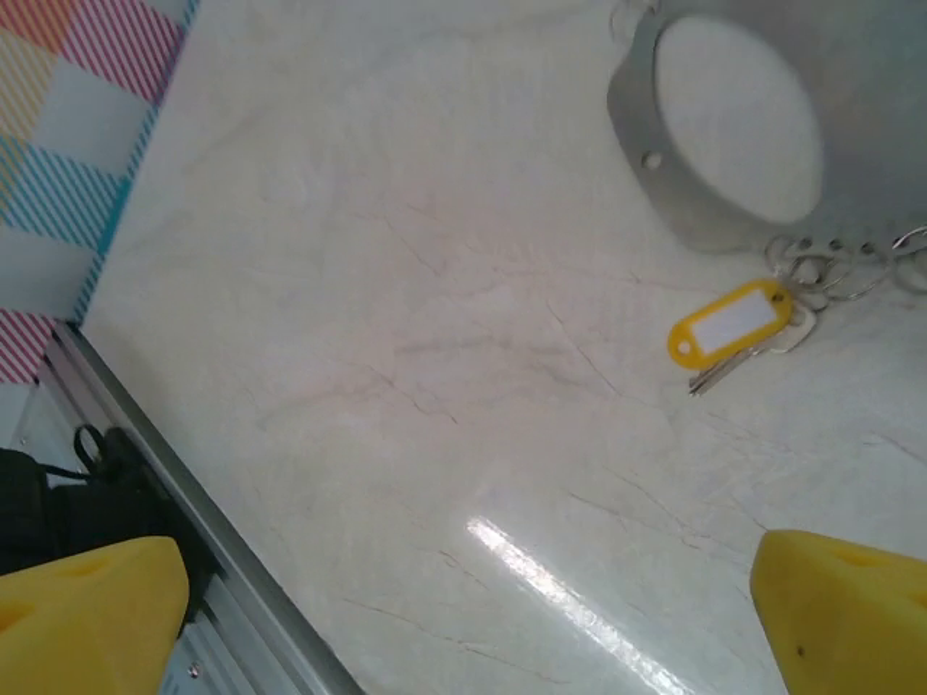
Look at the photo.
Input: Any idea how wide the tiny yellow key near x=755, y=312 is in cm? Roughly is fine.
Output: Roughly 2 cm
